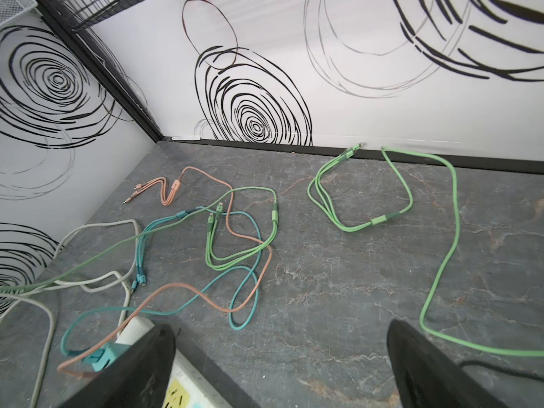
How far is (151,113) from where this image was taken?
2.502ft

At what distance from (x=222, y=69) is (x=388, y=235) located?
1.441ft

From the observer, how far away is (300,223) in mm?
377

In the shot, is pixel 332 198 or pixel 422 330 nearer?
pixel 422 330

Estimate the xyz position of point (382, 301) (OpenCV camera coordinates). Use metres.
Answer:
(0.134, 0.110, 0.271)

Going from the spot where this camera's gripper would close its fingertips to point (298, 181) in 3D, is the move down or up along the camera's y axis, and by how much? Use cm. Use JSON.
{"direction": "up", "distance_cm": 9.1}

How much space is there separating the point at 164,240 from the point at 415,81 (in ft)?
1.68

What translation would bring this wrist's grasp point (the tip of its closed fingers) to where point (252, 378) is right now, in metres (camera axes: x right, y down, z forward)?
(-0.025, 0.148, 0.185)

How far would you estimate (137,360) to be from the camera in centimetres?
7.4

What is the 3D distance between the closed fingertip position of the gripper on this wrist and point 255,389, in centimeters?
23.7

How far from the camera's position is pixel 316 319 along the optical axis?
288 millimetres

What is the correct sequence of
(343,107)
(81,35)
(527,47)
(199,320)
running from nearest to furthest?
(527,47)
(199,320)
(343,107)
(81,35)

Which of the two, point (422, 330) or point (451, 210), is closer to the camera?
point (422, 330)

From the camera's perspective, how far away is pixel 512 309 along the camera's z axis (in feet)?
0.73

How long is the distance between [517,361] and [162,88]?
31.80 inches

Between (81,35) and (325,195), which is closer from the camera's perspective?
(325,195)

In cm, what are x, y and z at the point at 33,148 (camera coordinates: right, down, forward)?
(-58.9, -12.9, 58.5)

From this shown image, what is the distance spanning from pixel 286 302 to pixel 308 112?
0.33 meters

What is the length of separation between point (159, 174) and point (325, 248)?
506mm

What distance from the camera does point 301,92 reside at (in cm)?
42.6

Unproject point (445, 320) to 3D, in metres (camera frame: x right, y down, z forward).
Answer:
(0.187, 0.117, 0.239)

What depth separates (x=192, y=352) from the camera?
1.066 feet

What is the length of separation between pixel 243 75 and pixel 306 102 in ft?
0.46

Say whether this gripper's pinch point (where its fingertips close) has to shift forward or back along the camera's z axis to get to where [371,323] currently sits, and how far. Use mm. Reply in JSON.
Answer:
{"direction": "forward", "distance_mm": 169}

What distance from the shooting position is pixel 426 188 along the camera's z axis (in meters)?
0.33

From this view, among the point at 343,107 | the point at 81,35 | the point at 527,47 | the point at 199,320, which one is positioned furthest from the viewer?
the point at 81,35

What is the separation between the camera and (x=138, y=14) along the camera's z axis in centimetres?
48.4
